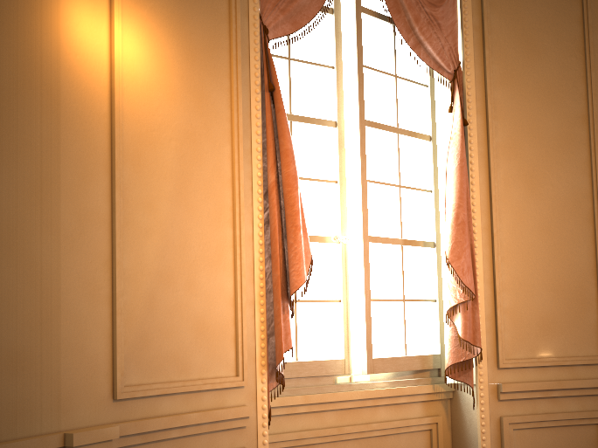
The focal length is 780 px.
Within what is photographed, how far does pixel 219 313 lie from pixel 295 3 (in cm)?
156

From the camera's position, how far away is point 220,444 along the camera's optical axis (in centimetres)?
323

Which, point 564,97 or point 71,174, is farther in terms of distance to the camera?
point 564,97

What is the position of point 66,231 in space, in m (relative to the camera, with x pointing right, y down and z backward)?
(-0.80, 0.03, -2.71)

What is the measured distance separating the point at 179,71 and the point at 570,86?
242 centimetres

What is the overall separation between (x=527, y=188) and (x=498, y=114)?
1.47ft

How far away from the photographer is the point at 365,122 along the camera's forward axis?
414 centimetres

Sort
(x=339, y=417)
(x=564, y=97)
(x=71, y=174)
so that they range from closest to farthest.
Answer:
1. (x=71, y=174)
2. (x=339, y=417)
3. (x=564, y=97)

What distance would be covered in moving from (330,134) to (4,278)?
2.11 m

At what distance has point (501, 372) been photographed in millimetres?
4176

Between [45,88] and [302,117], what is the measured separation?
1.62 metres

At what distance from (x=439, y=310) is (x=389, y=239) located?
1.80ft

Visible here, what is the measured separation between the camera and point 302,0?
12.6 feet

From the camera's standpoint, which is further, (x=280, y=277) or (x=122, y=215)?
(x=280, y=277)

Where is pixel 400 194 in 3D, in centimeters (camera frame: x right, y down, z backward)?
(56, -16, -427)

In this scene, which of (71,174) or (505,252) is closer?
(71,174)

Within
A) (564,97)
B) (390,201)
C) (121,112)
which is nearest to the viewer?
(121,112)

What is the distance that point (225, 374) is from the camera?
10.8 feet

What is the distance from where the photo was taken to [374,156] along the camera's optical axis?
13.7ft

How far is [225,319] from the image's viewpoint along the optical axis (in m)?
3.33

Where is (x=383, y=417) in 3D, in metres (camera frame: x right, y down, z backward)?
(0.45, 1.04, -4.09)

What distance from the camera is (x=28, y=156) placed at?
2605 mm

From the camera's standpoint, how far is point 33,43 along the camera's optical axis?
268 cm
